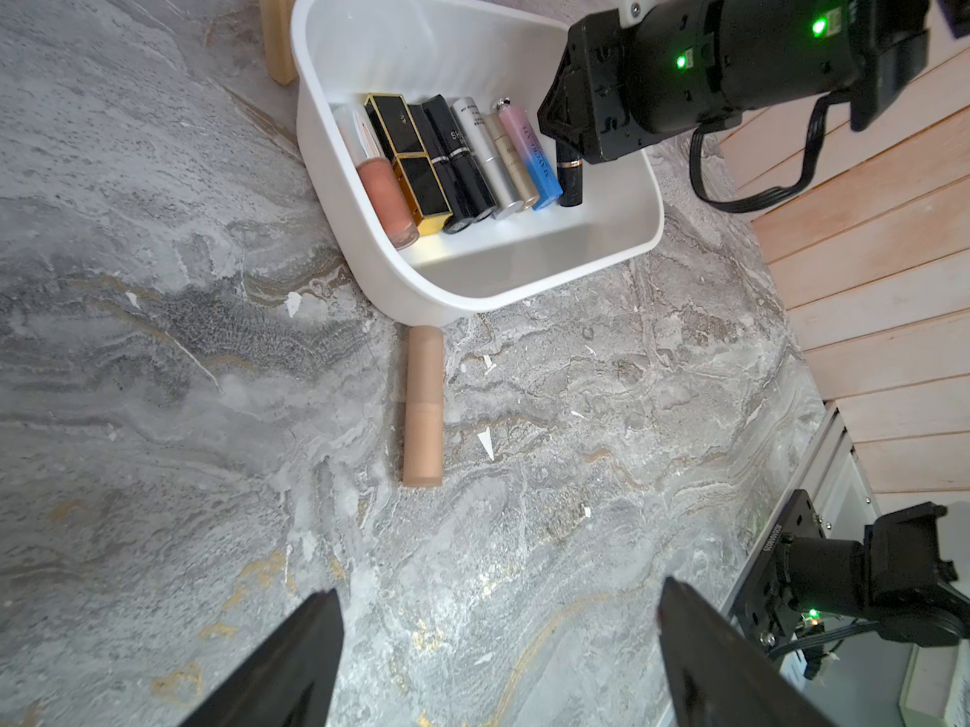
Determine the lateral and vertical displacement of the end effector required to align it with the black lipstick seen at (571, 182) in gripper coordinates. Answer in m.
0.055 metres right, 0.069 metres up

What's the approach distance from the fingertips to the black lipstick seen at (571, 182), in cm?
27.4 centimetres

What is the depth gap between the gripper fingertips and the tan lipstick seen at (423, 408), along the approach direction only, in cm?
11.9 centimetres

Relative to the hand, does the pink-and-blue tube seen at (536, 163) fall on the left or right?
Right

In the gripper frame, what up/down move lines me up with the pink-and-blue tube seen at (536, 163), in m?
0.081 metres up

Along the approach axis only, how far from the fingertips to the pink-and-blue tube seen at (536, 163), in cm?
26.1 centimetres

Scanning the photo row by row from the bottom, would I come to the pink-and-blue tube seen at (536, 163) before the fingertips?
No

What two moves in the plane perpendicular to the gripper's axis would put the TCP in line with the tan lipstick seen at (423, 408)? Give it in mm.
40 millimetres left, 24 millimetres down

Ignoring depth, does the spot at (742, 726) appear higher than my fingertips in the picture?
No

